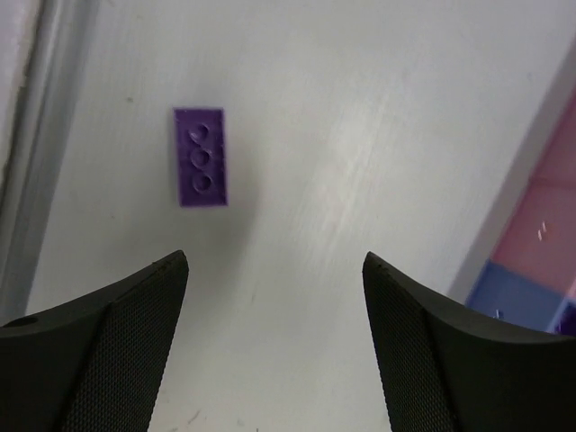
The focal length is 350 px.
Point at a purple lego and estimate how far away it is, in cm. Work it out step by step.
Pixel: (199, 126)
Endpoints: (198, 109), (202, 205)
Apparent size = sqrt((202 - 198)^2 + (205 - 109)^2) = 96 px
Real size ≈ 6.2 cm
Distance from the camera = focal length * real size / apparent size = 350 * 6.2 / 96 = 22.6 cm
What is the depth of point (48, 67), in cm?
22.8
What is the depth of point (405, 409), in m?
0.096
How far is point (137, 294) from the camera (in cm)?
10.1
